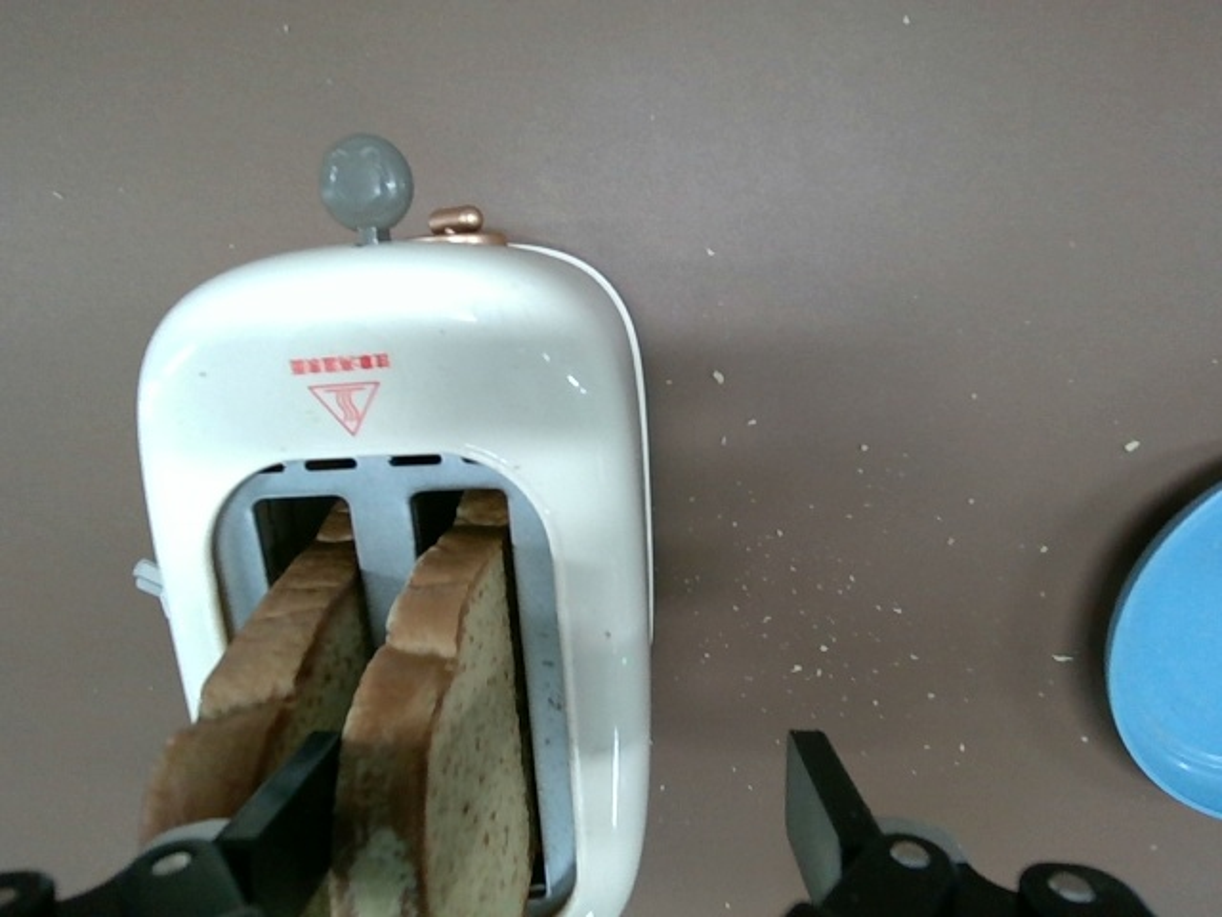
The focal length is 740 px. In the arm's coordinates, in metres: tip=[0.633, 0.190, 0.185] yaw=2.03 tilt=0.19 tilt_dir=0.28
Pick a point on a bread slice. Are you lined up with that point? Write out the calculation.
Bread slice: pixel (430, 793)
Going straight down, the gripper lands at: (582, 666)
Gap right in the image ≈ -0.024 m
Gap up in the image ≈ 0.007 m (measured in the arm's xy plane; from this camera angle, the point appears below the landing spot)
Image right, in the arm's axes = (cos(yaw), sin(yaw)) = (cos(2.03), sin(2.03)) = (-0.443, 0.896)
Image up, in the arm's axes = (-sin(yaw), cos(yaw)) = (-0.896, -0.443)
Move = gap right × image right + gap up × image up = -0.024 × (-0.443, 0.896) + 0.007 × (-0.896, -0.443) = (0.004, -0.025) m
Goal = tip + move = (0.633, 0.190) + (0.004, -0.025) = (0.637, 0.165) m
Distance to move = √(0.004² + (-0.025)²) = 0.025 m
Lined up (within 0.02 m)? 0.025 ≥ 0.02, so no
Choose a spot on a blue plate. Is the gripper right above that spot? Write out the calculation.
Blue plate: pixel (1165, 640)
Going straight down, the gripper lands at: (582, 666)
Gap right in the image ≈ 0.270 m
Gap up in the image ≈ -0.080 m (measured in the arm's xy plane; from this camera angle, the point appears above the landing spot)
Image right, in the arm's axes = (cos(yaw), sin(yaw)) = (cos(2.03), sin(2.03)) = (-0.443, 0.896)
Image up, in the arm's axes = (-sin(yaw), cos(yaw)) = (-0.896, -0.443)
Move = gap right × image right + gap up × image up = 0.270 × (-0.443, 0.896) + (-0.080) × (-0.896, -0.443) = (-0.048, 0.277) m
Goal = tip + move = (0.633, 0.190) + (-0.048, 0.277) = (0.585, 0.467) m
Distance to move = √((-0.048)² + 0.277²) = 0.281 m
Lined up (within 0.02 m)? 0.281 ≥ 0.02, so no
